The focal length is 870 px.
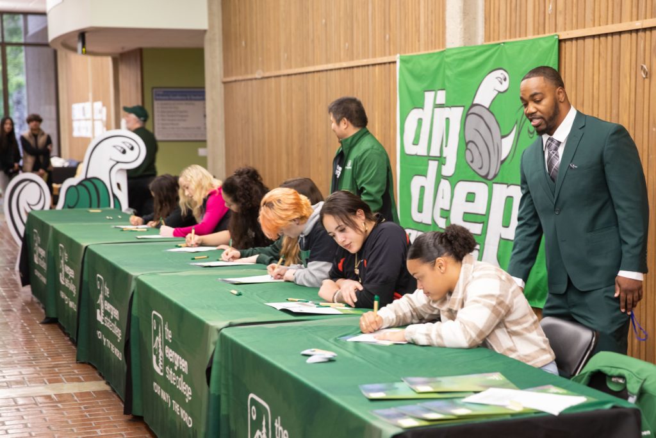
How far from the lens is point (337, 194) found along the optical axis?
143 inches

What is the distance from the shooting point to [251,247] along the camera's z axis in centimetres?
543

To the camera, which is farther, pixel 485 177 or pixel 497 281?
pixel 485 177

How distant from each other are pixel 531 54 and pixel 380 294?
2274 millimetres

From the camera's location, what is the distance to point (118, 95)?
15.5 metres

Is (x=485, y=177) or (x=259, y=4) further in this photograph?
(x=259, y=4)

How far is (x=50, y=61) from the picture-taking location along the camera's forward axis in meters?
22.4

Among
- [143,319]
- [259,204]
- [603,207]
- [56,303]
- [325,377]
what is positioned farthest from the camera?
[56,303]

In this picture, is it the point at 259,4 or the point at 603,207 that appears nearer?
the point at 603,207

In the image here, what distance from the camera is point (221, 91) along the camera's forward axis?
36.1ft

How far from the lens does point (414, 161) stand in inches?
255

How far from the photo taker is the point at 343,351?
111 inches

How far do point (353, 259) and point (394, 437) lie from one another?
1.94m

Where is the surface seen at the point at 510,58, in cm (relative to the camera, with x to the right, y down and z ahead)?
(111, -98, 530)

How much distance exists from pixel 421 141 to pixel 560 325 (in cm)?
347

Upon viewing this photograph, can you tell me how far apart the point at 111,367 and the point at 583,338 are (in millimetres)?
3027

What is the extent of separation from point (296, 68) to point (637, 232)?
5836 mm

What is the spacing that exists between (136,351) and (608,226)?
94.1 inches

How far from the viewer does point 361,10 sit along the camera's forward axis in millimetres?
7367

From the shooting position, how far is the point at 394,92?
269 inches

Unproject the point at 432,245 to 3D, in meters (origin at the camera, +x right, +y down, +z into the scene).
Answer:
(0.35, 0.09, 2.88)

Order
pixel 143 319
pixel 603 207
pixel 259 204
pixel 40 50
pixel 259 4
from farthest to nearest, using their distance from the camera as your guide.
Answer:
pixel 40 50
pixel 259 4
pixel 259 204
pixel 143 319
pixel 603 207

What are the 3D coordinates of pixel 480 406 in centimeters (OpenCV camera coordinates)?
(38, 47, 218)
